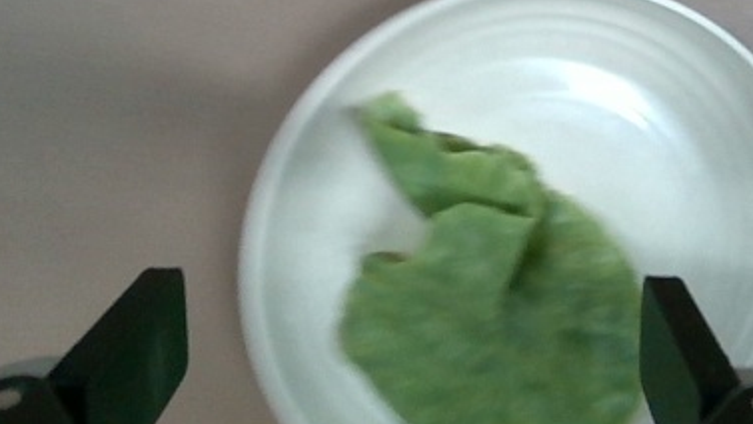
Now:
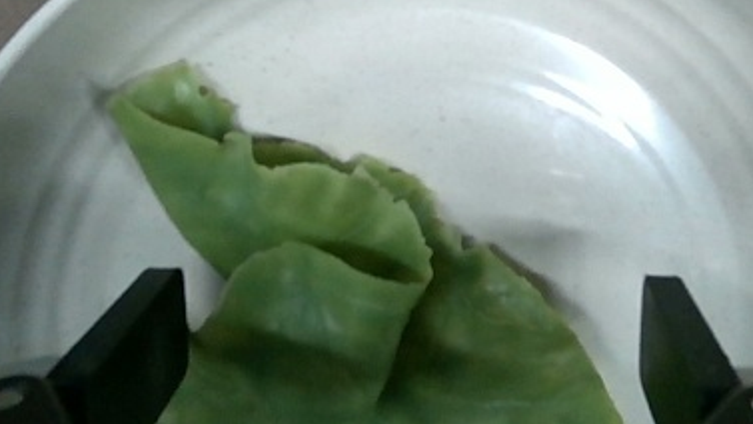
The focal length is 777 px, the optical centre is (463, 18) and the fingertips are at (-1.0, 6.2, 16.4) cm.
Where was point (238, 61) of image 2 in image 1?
[425, 89]
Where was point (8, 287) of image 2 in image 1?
[305, 216]
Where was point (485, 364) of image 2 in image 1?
[569, 263]
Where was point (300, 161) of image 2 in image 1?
[466, 149]
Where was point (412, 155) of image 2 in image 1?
[524, 142]
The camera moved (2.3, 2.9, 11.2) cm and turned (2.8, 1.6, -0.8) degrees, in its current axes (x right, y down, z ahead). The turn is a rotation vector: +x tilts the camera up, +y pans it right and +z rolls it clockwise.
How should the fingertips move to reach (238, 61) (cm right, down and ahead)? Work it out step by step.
Same point in image 1: (425, 89)
Lens distortion: small
Without the rotation = (425, 89) rotated by (-2.8, -1.6, 0.8) degrees = (402, 127)
Disparity in x = 402 - 238 = 164 px
Pixels from centre = 402 - 463 = -61 px
Depth = (focal length * move right - pixels from centre * move ahead) / disparity = (777 * 2.3 - (-61) * 11.2) / 164 = (1787.1 - (-683.2)) / 164 = 2470.3 / 164 = 15.1 cm
Right of the camera = (x - centre x) * depth / focal length = (238 - 463) * 15.1 / 777 = -4.4 cm
Down from the camera = (y - centre y) * depth / focal length = (61 - 18) * 15.1 / 777 = 0.8 cm
From the fingertips = (right, down, depth) - fingertips = (-4.4, 0.8, 15.1) - (-1.0, 6.2, 16.4) = (-3.4, -5.4, -1.3) cm
If I closed now, would that point be between the fingertips? no
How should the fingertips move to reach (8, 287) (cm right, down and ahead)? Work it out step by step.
Same point in image 1: (305, 216)
Lens distortion: small
Without the rotation = (305, 216) rotated by (-2.8, -1.6, 0.8) degrees = (277, 256)
Disparity in x = 277 - 8 = 269 px
Pixels from centre = 277 - 463 = -186 px
Depth = (focal length * move right - pixels from centre * move ahead) / disparity = (777 * 2.3 - (-186) * 11.2) / 269 = (1787.1 - (-2083.2)) / 269 = 3870.3 / 269 = 14.4 cm
Right of the camera = (x - centre x) * depth / focal length = (8 - 463) * 14.4 / 777 = -8.4 cm
Down from the camera = (y - centre y) * depth / focal length = (287 - 18) * 14.4 / 777 = 5.0 cm
From the fingertips = (right, down, depth) - fingertips = (-8.4, 5.0, 14.4) - (-1.0, 6.2, 16.4) = (-7.4, -1.2, -2.0) cm
If I closed now, would that point be between the fingertips? no
